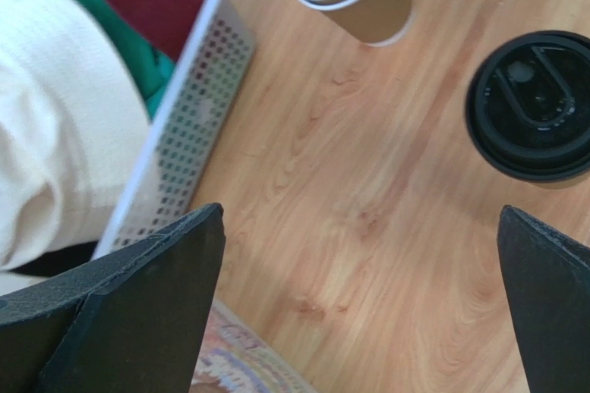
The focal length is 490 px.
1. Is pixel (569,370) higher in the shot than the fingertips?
No.
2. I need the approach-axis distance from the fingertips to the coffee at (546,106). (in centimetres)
About 11.5 centimetres, forward only.
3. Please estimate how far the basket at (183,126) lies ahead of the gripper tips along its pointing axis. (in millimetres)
222 millimetres along the approach axis.
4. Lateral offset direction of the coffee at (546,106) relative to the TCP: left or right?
I'm going with right.
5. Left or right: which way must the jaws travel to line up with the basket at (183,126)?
Pretty sure it's left.
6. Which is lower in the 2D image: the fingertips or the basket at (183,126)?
In the 2D image, the fingertips appear lower than the basket at (183,126).
